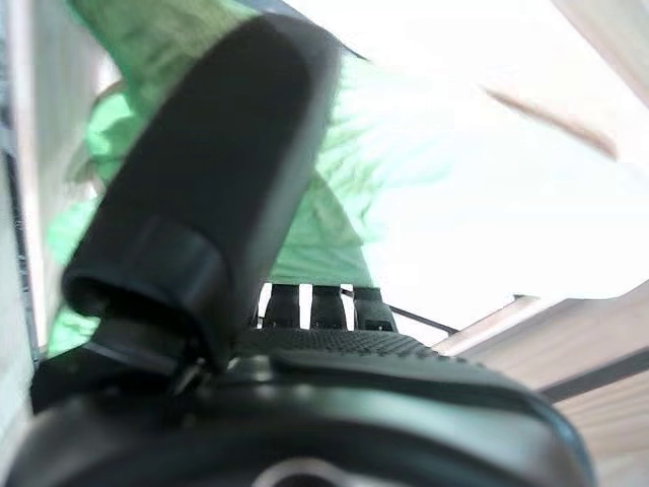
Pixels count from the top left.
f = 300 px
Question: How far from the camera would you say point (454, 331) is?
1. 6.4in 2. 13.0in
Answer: 2.

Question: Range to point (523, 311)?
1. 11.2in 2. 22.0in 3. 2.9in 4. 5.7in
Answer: 1.

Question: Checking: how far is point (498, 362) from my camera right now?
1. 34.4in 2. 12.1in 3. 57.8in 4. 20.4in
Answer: 2.

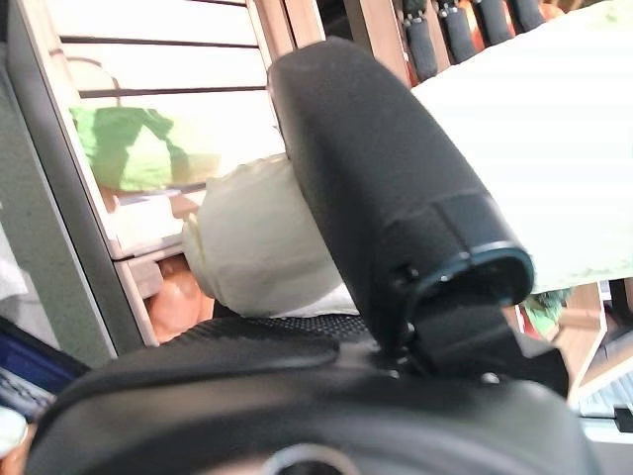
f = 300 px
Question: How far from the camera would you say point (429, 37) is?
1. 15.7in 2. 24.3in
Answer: 1.

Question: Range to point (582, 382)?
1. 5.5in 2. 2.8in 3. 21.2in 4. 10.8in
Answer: 3.

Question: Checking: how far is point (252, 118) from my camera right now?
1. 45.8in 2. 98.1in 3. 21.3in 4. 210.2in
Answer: 3.

